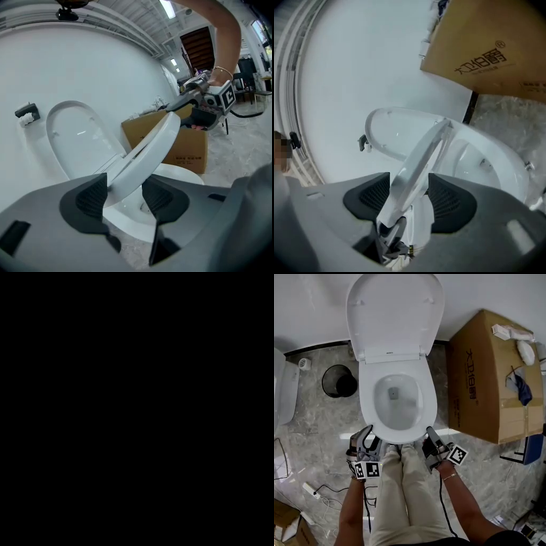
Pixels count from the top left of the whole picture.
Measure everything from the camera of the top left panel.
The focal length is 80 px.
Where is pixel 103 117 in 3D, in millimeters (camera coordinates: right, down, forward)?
(-337, -199, 778)

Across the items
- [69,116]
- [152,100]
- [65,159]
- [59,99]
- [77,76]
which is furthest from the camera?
[152,100]

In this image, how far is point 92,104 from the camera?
27.23 inches

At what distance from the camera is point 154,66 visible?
2258 mm

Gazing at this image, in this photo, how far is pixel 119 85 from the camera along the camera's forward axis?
98.9cm

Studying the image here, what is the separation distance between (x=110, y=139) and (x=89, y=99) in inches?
19.50

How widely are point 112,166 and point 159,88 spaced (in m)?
2.364

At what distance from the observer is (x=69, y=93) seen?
0.528 m

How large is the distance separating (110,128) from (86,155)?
45.6 centimetres

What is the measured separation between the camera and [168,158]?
0.751m

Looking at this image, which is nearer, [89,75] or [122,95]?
[89,75]

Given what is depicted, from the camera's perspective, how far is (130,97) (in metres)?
1.122

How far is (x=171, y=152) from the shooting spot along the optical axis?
0.707 m

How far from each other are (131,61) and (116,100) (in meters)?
1.175

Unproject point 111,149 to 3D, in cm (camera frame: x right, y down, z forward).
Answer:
(-17.5, 10.1, 54.7)

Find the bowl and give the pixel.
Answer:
(183,178)

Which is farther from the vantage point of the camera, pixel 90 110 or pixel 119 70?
pixel 119 70

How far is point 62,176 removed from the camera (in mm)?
379

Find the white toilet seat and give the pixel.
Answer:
[157, 138]
